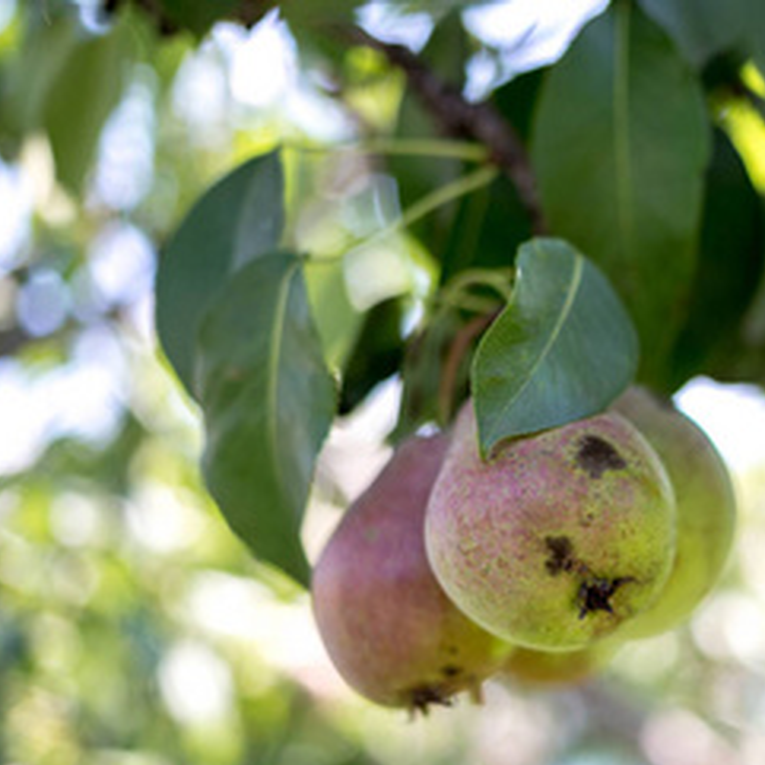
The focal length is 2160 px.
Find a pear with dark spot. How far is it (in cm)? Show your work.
Pixel: (398, 595)
Opposite edges: (395, 452), (414, 709)
Size in pixels = sqrt((414 - 395)**2 + (709 - 452)**2) = 258 px
Actual size ~ 6.7 cm
Depth = focal length * actual size / size in pixels = 2160 * 6.7 / 258 = 56.1 cm
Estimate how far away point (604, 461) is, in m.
0.518
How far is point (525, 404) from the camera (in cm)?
50.6
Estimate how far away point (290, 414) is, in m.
0.569
